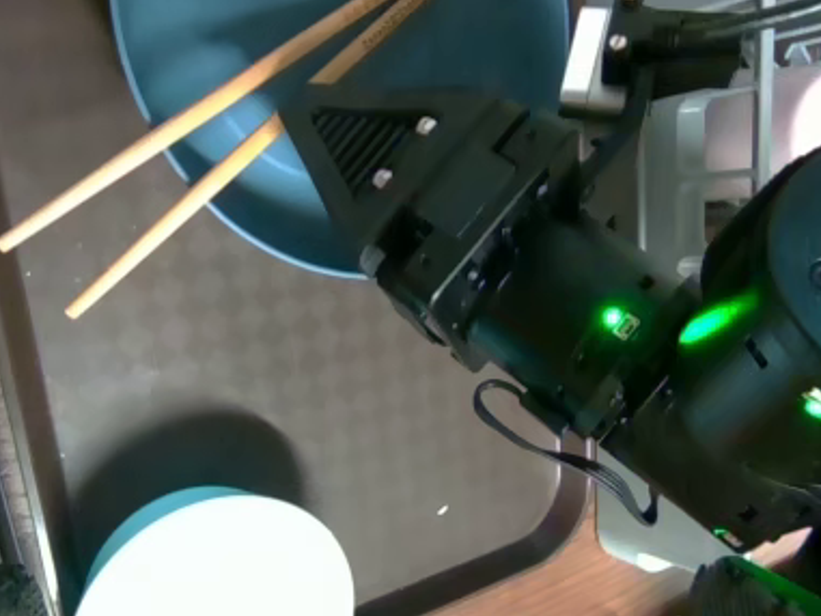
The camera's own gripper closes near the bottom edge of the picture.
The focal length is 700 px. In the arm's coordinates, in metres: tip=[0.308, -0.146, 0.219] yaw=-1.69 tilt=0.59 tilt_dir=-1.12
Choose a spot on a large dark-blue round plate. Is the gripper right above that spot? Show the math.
Large dark-blue round plate: at (207, 14)
Where the gripper would land: (93, 355)
Gap right in the image ~ 0.050 m
Gap up in the image ~ 0.141 m
Image right, in the arm's axes = (cos(yaw), sin(yaw)) = (cos(-1.69), sin(-1.69)) = (-0.119, -0.993)
Image up, in the arm's axes = (-sin(yaw), cos(yaw)) = (0.993, -0.119)
Move = gap right * image right + gap up * image up = 0.050 * (-0.119, -0.993) + 0.141 * (0.993, -0.119) = (0.134, -0.066) m
Goal = tip + move = (0.308, -0.146) + (0.134, -0.066) = (0.442, -0.212) m
Length of the move = sqrt(0.134**2 + (-0.066)**2) = 0.149 m
Lined up (within 0.02 m)? 0.149 >= 0.02, so no
